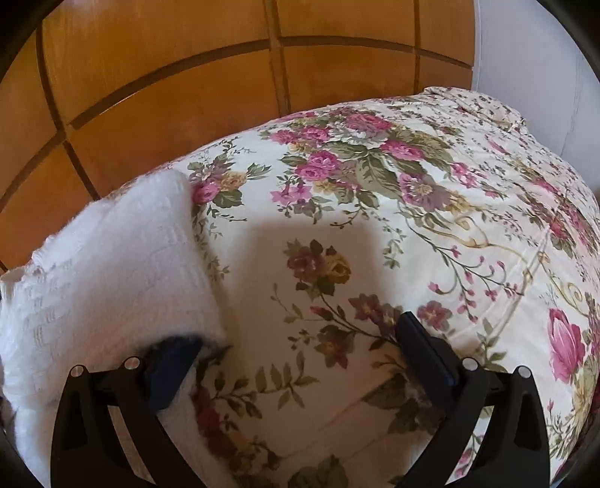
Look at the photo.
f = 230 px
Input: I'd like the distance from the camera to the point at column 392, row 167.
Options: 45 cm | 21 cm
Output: 21 cm
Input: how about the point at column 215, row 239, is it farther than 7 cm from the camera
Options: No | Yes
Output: Yes
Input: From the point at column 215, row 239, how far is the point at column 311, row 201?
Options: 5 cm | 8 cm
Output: 8 cm
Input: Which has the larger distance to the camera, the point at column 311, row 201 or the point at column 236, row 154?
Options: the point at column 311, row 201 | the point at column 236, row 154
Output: the point at column 236, row 154
